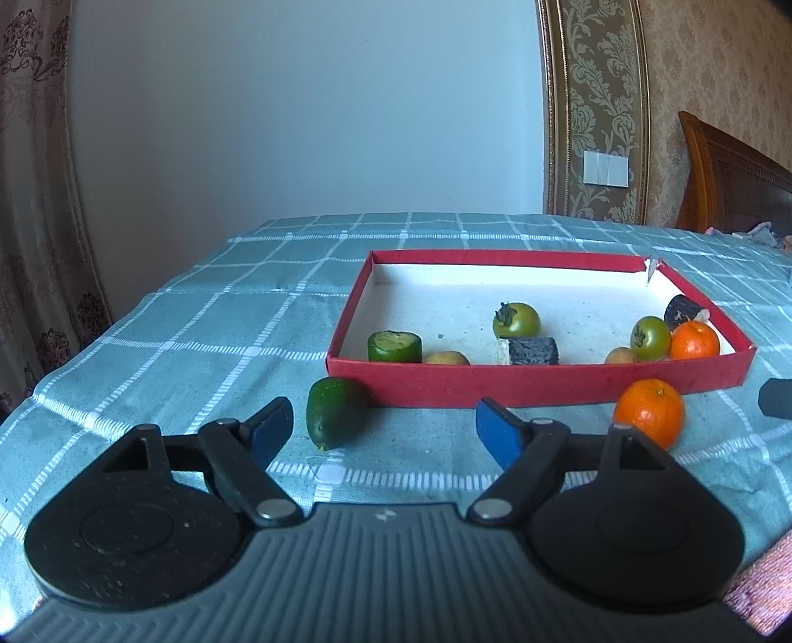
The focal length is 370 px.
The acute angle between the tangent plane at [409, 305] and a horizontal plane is 1°.
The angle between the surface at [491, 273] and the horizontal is 62°.
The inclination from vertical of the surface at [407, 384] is 6°.
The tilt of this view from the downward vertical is 62°.
